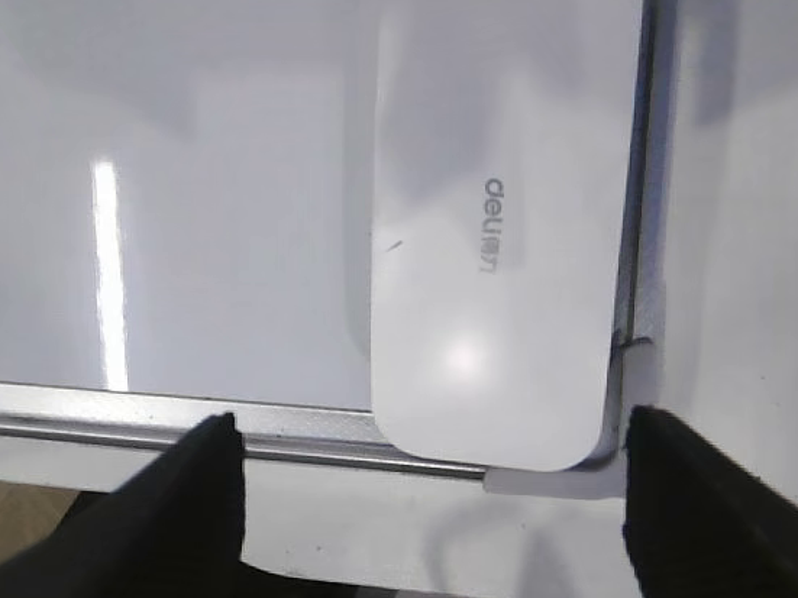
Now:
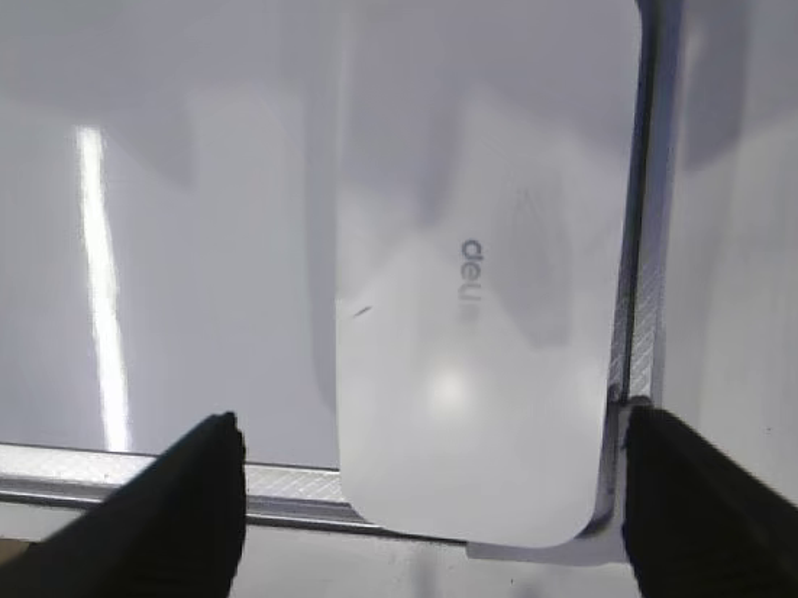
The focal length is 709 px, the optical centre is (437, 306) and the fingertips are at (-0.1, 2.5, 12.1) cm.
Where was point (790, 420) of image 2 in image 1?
[782, 367]
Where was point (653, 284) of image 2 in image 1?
[655, 234]
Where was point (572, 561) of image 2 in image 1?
[580, 495]
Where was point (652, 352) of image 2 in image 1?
[654, 297]
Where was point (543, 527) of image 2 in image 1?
[555, 447]
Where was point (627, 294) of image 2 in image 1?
[631, 243]
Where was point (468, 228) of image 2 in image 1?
[491, 170]
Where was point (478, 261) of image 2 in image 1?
[500, 198]
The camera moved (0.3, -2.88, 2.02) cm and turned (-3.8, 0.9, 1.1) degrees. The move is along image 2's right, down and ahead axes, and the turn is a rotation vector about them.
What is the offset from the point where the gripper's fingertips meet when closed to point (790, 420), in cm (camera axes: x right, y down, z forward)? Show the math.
Match in image 1: (782, 367)
Lens distortion: small
Without the rotation = (782, 367) rotated by (3.8, -0.9, -1.1) degrees = (768, 313)
Disparity in y = 313 - 420 = -107 px
Pixels from centre = 313 - 306 = 7 px
Depth = (focal length * move down - pixels from centre * move ahead) / disparity = (709 * (-2.88) - 7 * 2.02) / (-107) = (-2041.92 - 14.14) / (-107) = -2056.06 / (-107) = 19.2 cm
Right of the camera: about 9.4 cm
Down from the camera: about 3.1 cm
From the fingertips = (right, down, depth) - fingertips = (9.4, 3.1, 19.2) - (-0.1, 2.5, 12.1) = (9.5, 0.6, 7.1) cm
Would closing now pinch that exact spot? no
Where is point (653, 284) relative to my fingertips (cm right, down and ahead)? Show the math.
Match in image 1: (655, 234)
Lens distortion: small
Without the rotation = (655, 234) rotated by (3.8, -0.9, -1.1) degrees = (643, 182)
Disparity in y = 182 - 284 = -102 px
Pixels from centre = 182 - 306 = -124 px
Depth = (focal length * move down - pixels from centre * move ahead) / disparity = (709 * (-2.88) - (-124) * 2.02) / (-102) = (-2041.92 - (-250.48)) / (-102) = -1791.44 / (-102) = 17.6 cm
Right of the camera = (x - centre x) * depth / focal length = (653 - 437) * 17.6 / 709 = 5.4 cm
Down from the camera = (y - centre y) * depth / focal length = (284 - 306) * 17.6 / 709 = -0.5 cm
From the fingertips = (right, down, depth) - fingertips = (5.4, -0.5, 17.6) - (-0.1, 2.5, 12.1) = (5.5, -3.0, 5.5) cm
Would closing now pinch that exact spot? no
